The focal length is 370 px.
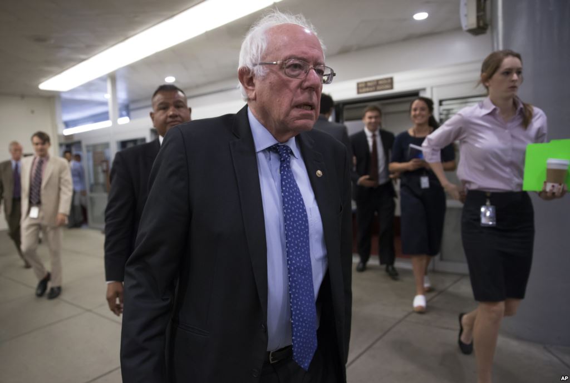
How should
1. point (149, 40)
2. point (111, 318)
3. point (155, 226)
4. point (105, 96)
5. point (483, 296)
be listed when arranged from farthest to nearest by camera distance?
1. point (105, 96)
2. point (149, 40)
3. point (111, 318)
4. point (483, 296)
5. point (155, 226)

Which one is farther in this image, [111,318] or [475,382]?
[111,318]

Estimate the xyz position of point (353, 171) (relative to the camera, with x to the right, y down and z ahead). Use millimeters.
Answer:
(914, -269, 4902)

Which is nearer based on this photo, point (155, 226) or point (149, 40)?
point (155, 226)

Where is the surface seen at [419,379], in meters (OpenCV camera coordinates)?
(0.95, 1.32, 2.57)

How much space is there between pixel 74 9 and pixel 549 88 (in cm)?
551

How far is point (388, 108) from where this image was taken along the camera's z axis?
7945mm

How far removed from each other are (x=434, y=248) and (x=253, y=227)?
130 inches

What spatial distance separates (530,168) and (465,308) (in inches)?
89.9

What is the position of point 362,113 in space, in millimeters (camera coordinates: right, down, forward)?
(1631, -1649, 7738)

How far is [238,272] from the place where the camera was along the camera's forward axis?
1.10 metres

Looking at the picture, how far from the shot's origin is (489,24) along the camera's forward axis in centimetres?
411

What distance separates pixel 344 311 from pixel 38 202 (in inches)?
192

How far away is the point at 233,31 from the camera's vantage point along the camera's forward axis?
575cm

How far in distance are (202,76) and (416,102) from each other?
6.05 meters

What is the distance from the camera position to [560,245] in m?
2.86

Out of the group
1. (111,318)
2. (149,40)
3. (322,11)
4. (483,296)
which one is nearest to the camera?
(483,296)

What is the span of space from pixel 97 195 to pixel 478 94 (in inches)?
368

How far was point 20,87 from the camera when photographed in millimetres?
9711

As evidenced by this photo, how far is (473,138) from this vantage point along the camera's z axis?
2.38 m

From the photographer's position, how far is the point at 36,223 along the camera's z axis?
188 inches

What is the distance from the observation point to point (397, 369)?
2.72 metres

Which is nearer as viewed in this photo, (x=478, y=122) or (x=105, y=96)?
(x=478, y=122)
